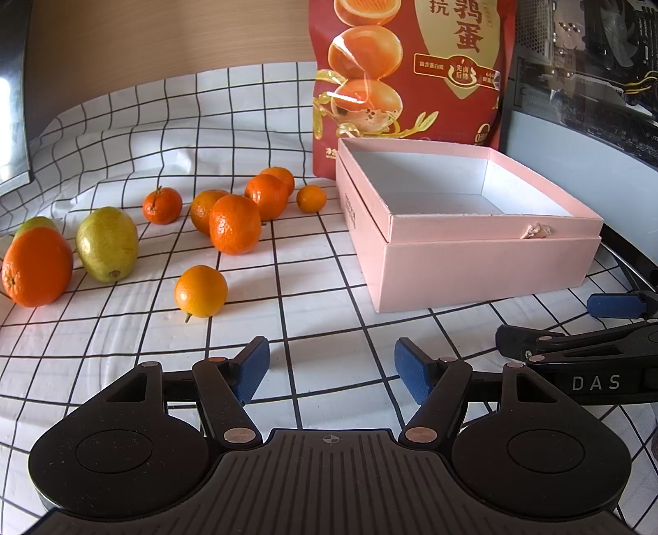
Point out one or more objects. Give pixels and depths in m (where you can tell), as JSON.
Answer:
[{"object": "green pear", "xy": [108, 244], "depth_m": 0.191}, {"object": "tall red snack bag", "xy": [407, 78], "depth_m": 0.288}, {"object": "empty pink box", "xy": [485, 264], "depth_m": 0.175}, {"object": "big orange", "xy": [37, 266]}]

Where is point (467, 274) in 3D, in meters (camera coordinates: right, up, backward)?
(0.086, -0.002, -0.178)

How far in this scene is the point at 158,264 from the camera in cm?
23.7

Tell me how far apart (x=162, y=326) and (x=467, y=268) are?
198 millimetres

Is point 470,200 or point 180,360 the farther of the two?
point 470,200

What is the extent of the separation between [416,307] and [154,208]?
0.267 metres

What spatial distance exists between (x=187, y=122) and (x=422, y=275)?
14.29 inches

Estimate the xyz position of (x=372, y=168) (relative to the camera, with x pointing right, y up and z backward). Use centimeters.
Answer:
(4.8, 11.3, -32.5)

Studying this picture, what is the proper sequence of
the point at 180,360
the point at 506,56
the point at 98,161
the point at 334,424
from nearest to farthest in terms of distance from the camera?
1. the point at 334,424
2. the point at 180,360
3. the point at 506,56
4. the point at 98,161

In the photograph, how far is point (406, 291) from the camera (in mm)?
181

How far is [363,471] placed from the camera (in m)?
0.050

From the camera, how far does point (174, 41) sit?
0.958 feet

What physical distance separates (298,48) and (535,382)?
17.38 inches

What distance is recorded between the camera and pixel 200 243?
0.263 meters

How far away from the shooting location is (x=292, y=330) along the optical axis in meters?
0.181

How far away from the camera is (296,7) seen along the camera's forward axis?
30.1 cm

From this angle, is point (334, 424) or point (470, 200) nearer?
point (334, 424)

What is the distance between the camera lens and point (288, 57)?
0.344 meters
